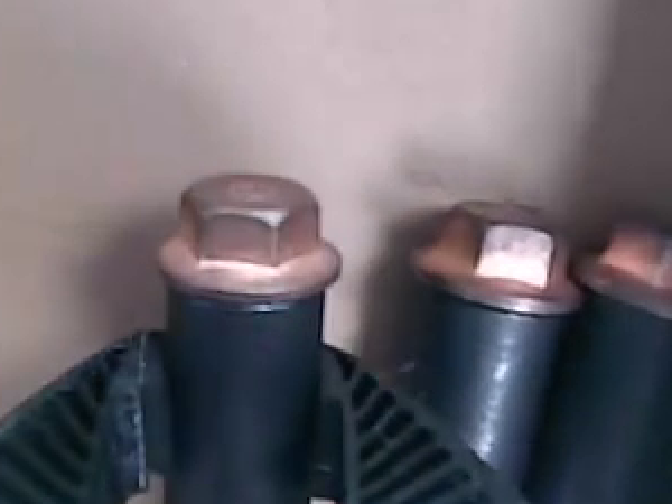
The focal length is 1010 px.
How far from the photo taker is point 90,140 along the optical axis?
0.14 metres

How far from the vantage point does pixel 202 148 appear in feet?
0.46

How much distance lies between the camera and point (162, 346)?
0.413ft

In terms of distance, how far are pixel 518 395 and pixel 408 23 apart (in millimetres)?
51

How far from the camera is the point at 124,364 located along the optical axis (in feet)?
0.40

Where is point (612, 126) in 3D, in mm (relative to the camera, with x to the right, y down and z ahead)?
(37, -17, 138)

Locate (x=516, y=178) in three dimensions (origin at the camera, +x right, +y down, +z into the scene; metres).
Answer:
(0.025, -0.010, 0.140)

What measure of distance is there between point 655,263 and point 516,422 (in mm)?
25

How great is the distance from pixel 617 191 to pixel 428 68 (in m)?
0.03

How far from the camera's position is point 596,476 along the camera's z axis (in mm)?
127

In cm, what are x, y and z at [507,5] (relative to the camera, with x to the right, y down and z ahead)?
(2.3, -3.3, 13.6)

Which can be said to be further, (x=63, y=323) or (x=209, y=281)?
(x=63, y=323)

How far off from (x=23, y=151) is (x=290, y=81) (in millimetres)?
39

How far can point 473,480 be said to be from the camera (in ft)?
0.34

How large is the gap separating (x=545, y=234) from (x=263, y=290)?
3.5cm

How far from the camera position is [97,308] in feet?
0.48

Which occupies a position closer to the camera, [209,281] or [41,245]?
[209,281]

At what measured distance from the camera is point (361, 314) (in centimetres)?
14.4

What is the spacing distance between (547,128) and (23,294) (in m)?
0.08

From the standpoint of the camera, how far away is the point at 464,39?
137 mm

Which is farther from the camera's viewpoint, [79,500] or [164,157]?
[164,157]
